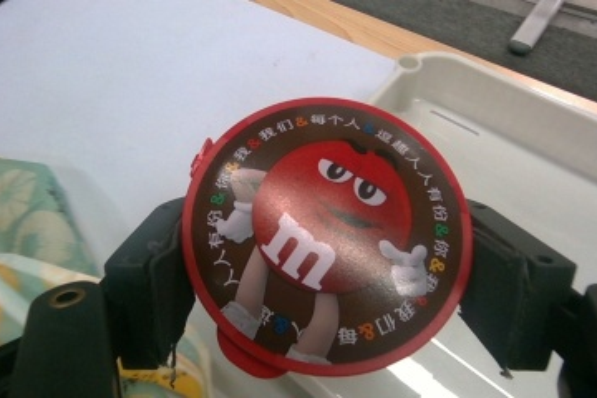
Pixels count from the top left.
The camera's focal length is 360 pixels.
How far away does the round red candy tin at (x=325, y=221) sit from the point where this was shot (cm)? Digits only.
8.0
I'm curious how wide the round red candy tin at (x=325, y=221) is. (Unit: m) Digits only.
0.063
